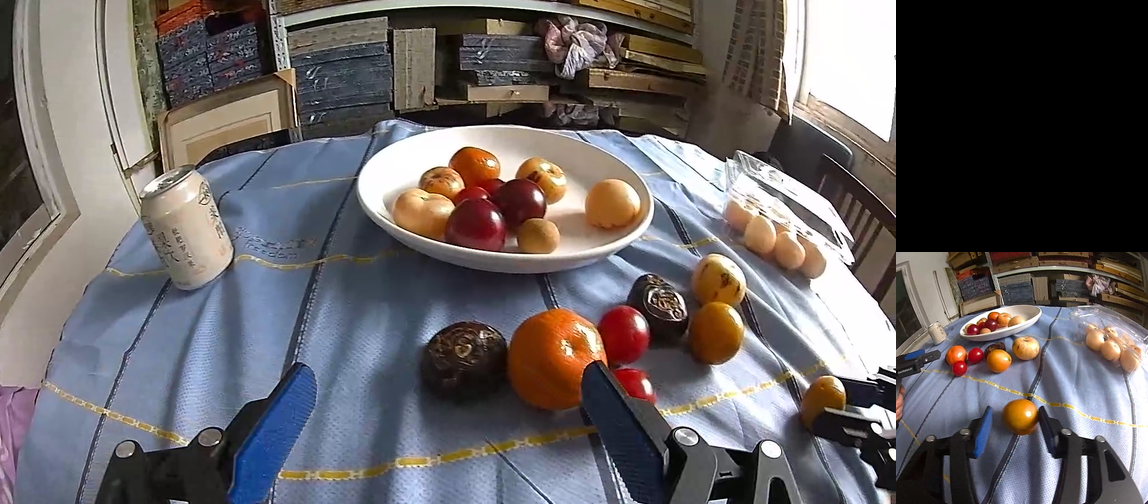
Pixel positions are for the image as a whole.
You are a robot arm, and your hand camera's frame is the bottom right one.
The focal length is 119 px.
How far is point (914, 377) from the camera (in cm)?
27.9
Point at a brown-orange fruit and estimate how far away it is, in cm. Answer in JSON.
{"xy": [1020, 416], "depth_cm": 10.4}
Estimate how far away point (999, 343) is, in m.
0.232
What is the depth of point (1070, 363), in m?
0.179
